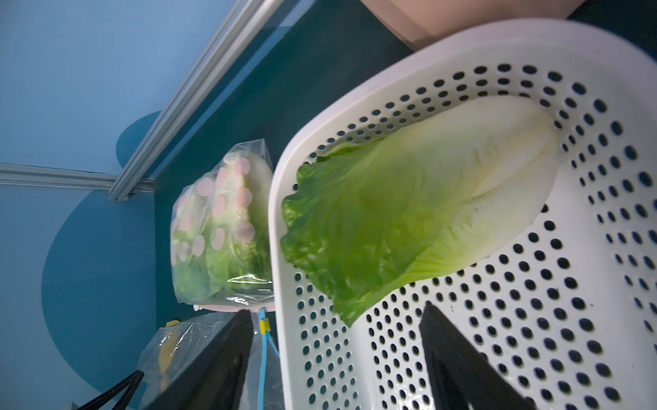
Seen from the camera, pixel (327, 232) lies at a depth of 13.5 centimetres.
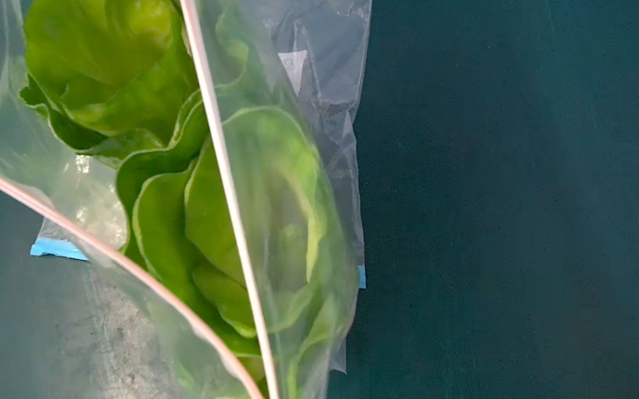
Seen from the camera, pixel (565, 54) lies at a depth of 35.8 centimetres.
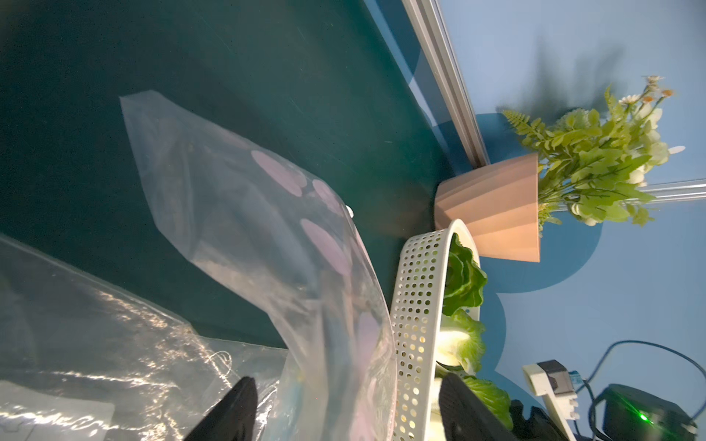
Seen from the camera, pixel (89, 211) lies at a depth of 13.3 centimetres.
